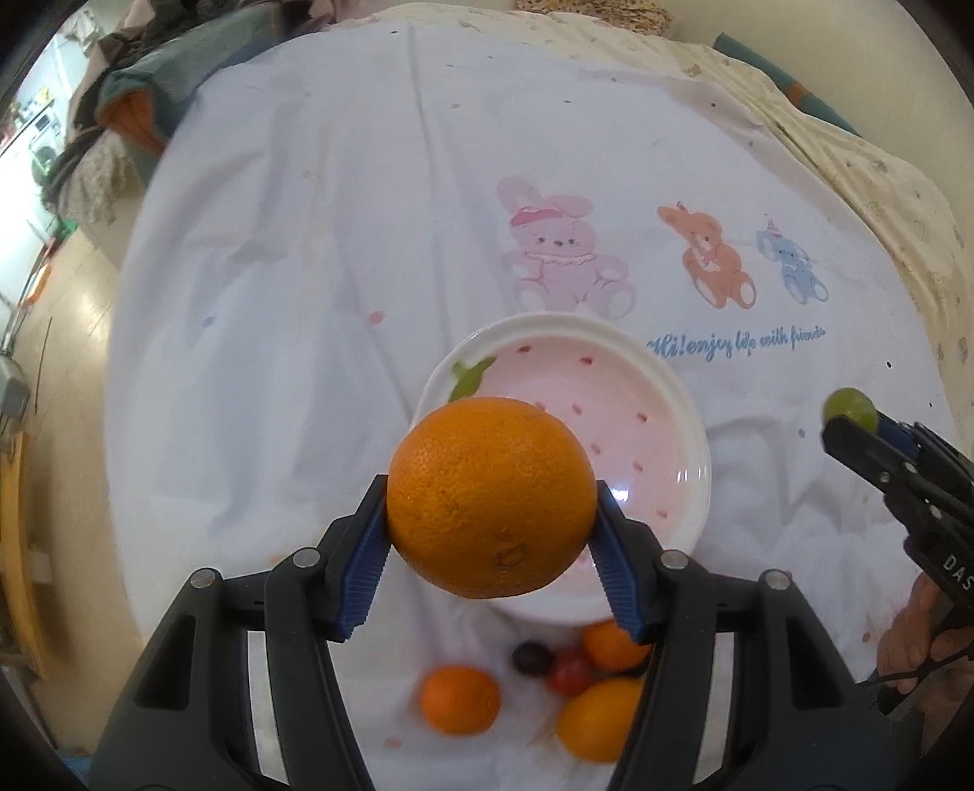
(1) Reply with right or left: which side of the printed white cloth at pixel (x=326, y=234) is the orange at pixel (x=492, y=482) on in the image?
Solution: right
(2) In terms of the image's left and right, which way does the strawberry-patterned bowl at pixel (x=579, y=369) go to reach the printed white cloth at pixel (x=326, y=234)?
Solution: left
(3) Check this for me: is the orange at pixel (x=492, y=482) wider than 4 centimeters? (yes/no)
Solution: yes
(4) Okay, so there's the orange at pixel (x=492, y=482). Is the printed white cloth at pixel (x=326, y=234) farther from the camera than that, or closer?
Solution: farther
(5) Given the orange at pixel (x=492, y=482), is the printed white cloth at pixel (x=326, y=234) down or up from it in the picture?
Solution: up
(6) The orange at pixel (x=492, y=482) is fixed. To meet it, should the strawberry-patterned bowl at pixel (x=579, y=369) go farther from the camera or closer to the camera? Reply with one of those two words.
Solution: closer
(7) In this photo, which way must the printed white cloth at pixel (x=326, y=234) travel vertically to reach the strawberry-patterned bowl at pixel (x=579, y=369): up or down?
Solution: down
